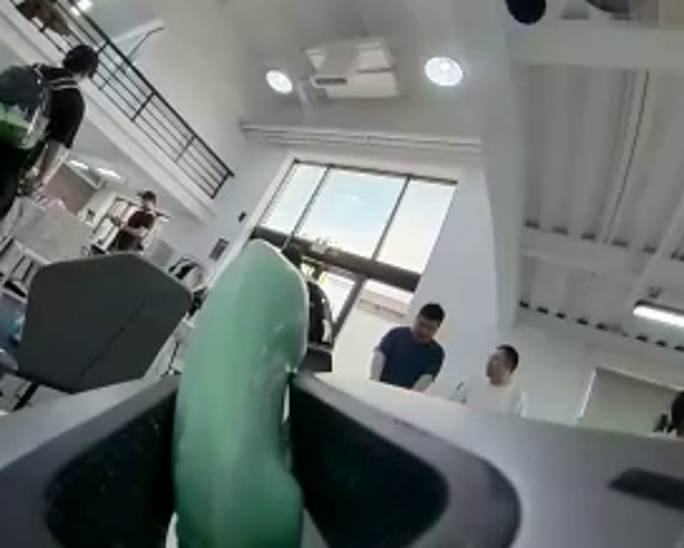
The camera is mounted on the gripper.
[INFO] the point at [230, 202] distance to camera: 7.02 m.
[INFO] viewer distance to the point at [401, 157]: 6.28 m.
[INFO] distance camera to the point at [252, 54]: 6.33 m.
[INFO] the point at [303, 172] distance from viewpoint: 7.14 m.
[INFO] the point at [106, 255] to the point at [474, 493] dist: 0.87 m.
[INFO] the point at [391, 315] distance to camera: 5.51 m.
